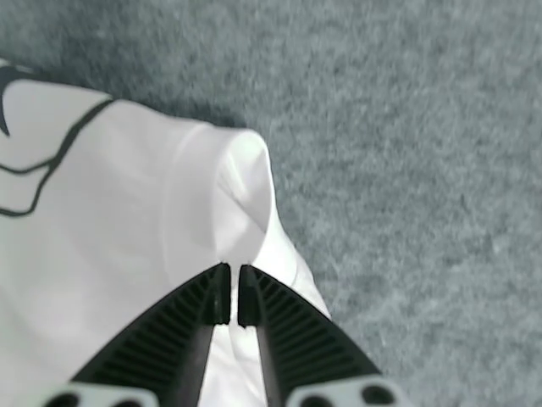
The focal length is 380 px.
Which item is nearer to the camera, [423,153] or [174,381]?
[174,381]

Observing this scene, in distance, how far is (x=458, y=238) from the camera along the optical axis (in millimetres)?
164

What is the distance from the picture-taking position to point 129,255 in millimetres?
158

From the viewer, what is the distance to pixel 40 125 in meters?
0.174

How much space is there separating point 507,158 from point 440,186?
3.0cm

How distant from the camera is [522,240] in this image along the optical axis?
0.163m

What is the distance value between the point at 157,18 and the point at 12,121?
82 millimetres

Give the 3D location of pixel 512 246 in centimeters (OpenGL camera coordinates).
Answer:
(10.0, -1.8, -16.3)

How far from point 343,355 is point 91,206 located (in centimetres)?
12.4

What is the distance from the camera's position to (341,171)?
0.167 metres

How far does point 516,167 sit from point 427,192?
1.52 inches

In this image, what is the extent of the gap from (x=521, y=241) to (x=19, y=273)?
0.221m

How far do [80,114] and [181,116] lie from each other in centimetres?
4.5

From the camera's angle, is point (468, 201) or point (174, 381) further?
point (468, 201)

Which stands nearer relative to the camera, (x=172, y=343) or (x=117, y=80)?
(x=172, y=343)

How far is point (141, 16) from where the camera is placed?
6.76 inches

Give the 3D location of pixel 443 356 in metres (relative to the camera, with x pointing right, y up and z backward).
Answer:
(0.072, -0.066, -0.165)

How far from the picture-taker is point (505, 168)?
16.3cm

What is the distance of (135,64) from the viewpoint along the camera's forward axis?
6.76 inches

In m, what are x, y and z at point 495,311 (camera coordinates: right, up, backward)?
(0.093, -0.046, -0.164)

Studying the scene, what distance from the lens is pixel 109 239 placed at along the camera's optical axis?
16.0 cm
